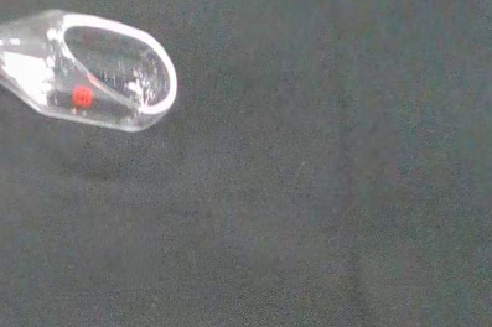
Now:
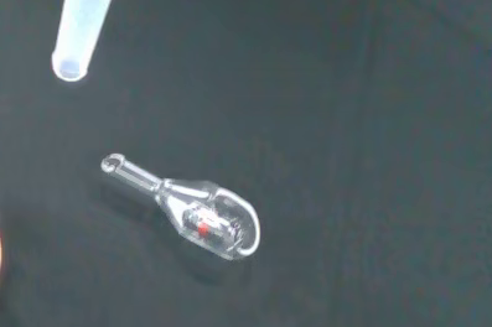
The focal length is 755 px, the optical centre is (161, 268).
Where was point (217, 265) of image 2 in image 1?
[121, 149]
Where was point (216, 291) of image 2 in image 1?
[127, 191]
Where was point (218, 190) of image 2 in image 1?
[72, 19]
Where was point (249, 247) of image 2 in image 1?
[162, 98]
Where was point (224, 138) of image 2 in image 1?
out of view
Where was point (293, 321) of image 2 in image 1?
[277, 205]
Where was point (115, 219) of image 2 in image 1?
out of view
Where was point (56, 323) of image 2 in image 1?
out of view
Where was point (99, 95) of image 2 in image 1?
out of view
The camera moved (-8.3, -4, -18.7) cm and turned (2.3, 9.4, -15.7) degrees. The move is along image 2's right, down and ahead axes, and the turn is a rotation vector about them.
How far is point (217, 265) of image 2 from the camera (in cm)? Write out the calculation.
Same point in image 1: (121, 149)
Lens distortion: small
Corrected for the turn = (121, 149) rotated by (-2.3, -9.4, 15.7) degrees = (27, 154)
Parallax in x = 27 − 217 = -190 px
Pixels from centre = 27 − 161 = -134 px
Depth = (focal length × move right − pixels from centre × move ahead) / parallax = (755 × (-8.3) − (-134) × (-18.7)) / (-190) = (-6266.5 − 2505.8) / (-190) = -8772.3 / (-190) = 46.2 cm
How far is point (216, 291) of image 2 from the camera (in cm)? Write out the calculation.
Same point in image 1: (127, 191)
Lens distortion: small
Corrected for the turn = (127, 191) rotated by (-2.3, -9.4, 15.7) degrees = (21, 197)
Parallax in x = 21 − 216 = -195 px
Pixels from centre = 21 − 161 = -140 px
Depth = (focal length × move right − pixels from centre × move ahead) / parallax = (755 × (-8.3) − (-140) × (-18.7)) / (-195) = (-6266.5 − 2618) / (-195) = -8884.5 / (-195) = 45.6 cm
